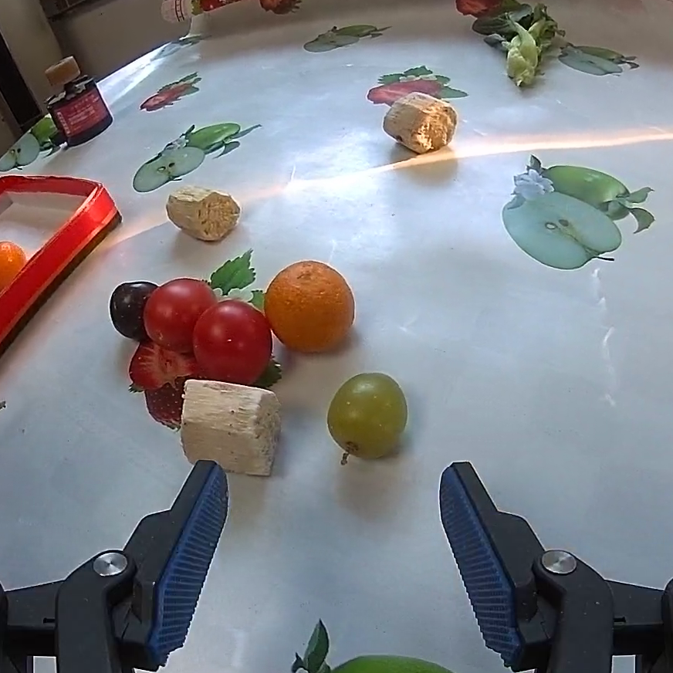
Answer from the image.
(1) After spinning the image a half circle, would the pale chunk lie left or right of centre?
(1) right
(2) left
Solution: (1) right
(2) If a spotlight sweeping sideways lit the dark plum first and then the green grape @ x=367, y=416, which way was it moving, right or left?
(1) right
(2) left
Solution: (1) right
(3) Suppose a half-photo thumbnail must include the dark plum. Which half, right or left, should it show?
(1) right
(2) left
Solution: (2) left
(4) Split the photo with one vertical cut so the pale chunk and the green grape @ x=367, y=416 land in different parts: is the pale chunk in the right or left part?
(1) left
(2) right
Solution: (1) left
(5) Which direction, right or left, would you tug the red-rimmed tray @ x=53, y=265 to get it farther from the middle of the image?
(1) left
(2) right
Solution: (1) left
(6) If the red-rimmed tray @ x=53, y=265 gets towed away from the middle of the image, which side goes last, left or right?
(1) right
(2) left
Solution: (1) right
